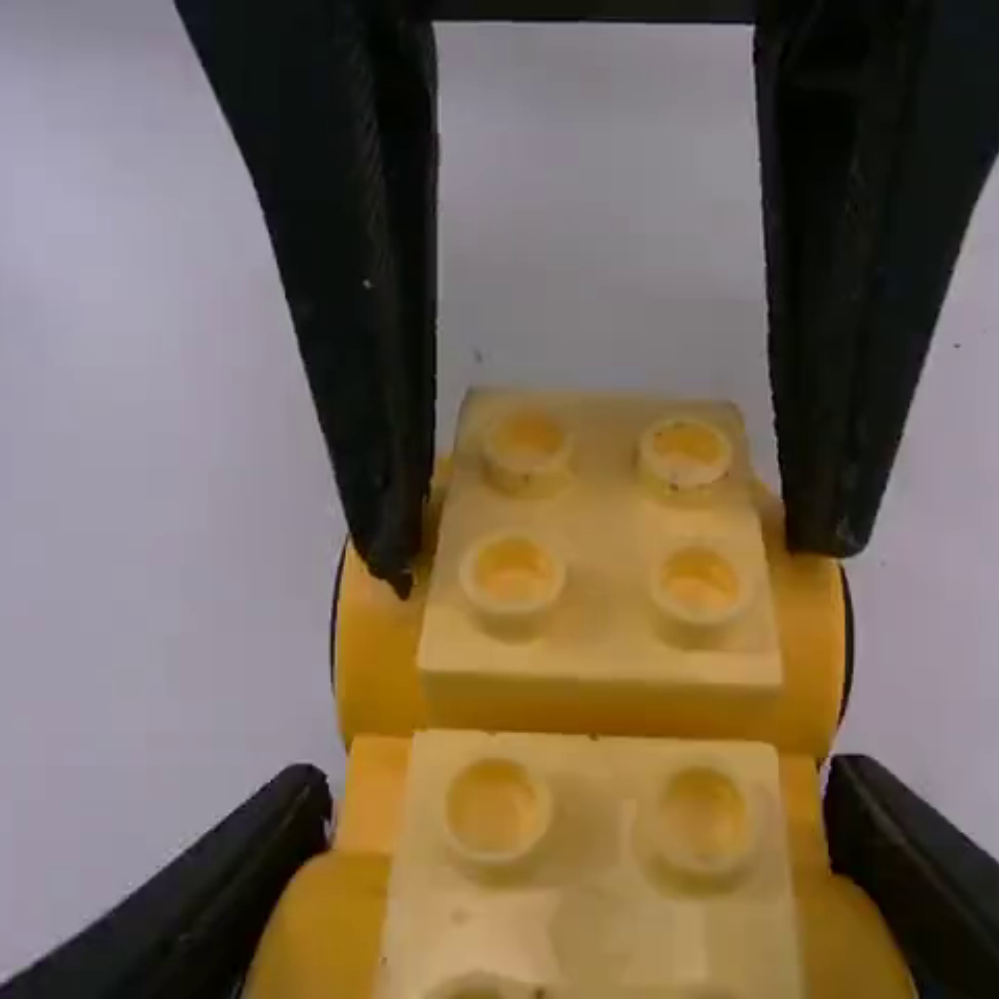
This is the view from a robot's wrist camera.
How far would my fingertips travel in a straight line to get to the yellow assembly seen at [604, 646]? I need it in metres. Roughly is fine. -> 0.03 metres.
